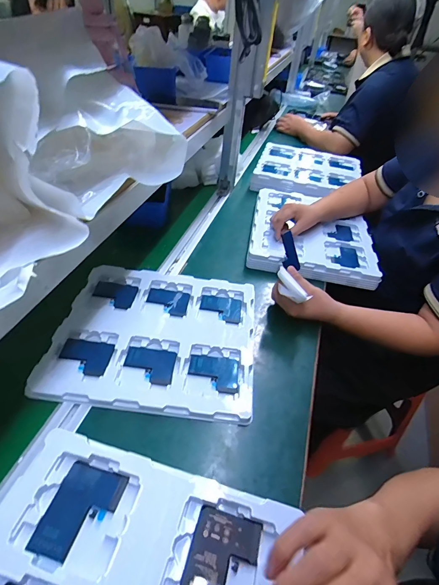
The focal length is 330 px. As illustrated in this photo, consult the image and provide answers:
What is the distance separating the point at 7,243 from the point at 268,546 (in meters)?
0.383

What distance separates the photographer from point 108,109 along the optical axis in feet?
1.221

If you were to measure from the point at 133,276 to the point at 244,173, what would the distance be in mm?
544

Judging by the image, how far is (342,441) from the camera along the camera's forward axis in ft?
3.301

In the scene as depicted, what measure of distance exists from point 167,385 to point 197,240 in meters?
0.388

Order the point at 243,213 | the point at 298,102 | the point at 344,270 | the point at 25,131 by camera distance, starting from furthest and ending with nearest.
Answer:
1. the point at 298,102
2. the point at 243,213
3. the point at 344,270
4. the point at 25,131

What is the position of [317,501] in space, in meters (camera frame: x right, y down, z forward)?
(0.301, 0.642, 1.001)

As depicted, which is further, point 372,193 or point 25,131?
point 372,193

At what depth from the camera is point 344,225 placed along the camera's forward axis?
80.2 cm

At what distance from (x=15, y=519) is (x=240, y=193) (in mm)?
848

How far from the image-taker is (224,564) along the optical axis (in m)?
0.292

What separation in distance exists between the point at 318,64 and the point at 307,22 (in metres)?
1.063

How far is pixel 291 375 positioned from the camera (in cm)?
53.2

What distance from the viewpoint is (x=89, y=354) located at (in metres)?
0.505

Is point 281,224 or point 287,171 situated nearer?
point 281,224

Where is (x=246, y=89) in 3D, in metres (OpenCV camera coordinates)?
(0.062, -0.468, 0.751)

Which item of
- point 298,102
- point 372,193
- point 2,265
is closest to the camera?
point 2,265

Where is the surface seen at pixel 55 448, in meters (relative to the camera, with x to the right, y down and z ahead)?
(-0.173, 0.164, 0.344)

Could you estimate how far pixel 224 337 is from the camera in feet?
1.799

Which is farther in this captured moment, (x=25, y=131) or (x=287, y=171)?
(x=287, y=171)

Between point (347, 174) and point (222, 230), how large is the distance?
456mm

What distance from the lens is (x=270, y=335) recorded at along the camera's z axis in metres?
0.581

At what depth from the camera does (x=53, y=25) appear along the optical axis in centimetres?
32.2
